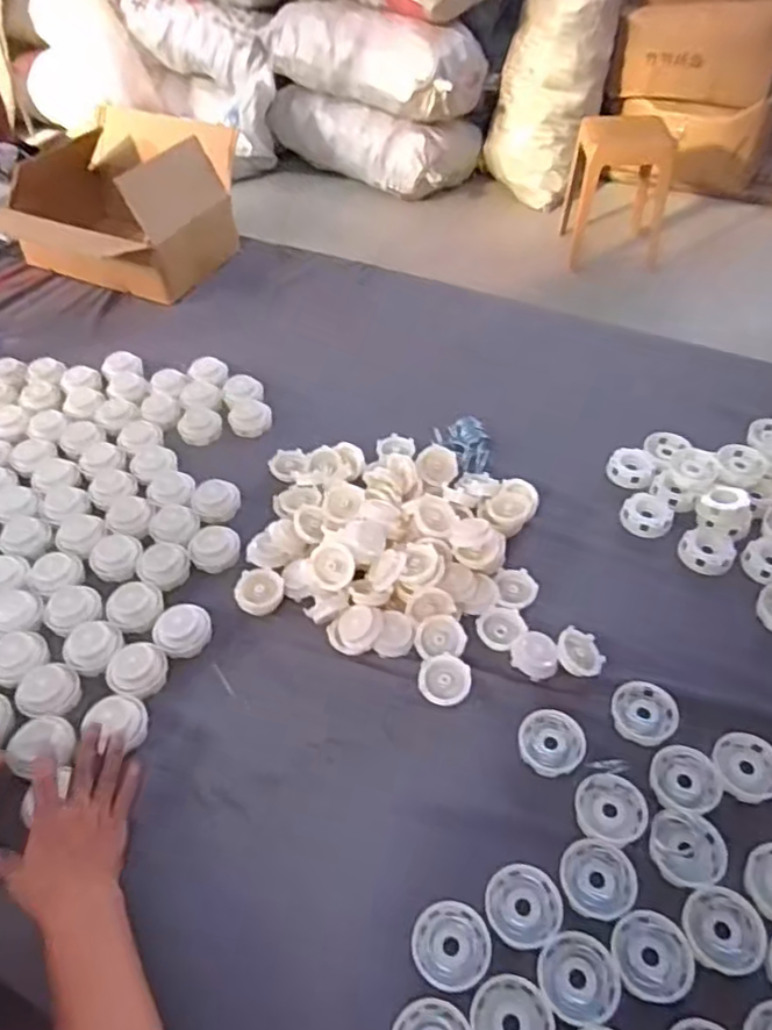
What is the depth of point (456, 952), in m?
0.560
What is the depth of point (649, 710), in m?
0.675
